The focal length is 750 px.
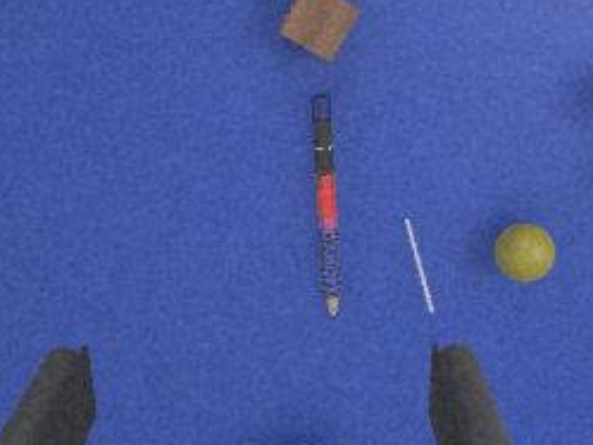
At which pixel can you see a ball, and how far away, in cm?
[525,253], 37.9 cm

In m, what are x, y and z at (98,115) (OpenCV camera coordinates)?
(-0.100, -0.054, 0.381)

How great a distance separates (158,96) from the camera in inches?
14.90

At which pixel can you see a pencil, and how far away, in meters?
(327, 198), 0.389 meters

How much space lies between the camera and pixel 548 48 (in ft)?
1.222

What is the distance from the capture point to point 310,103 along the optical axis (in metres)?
0.381

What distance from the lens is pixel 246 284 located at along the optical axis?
1.360 feet

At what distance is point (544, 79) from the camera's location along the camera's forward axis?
0.378 metres

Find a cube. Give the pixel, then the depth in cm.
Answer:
(320,20), 34.0 cm

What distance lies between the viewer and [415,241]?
405 mm

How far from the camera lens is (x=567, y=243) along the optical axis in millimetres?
409

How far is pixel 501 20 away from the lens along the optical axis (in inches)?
14.47
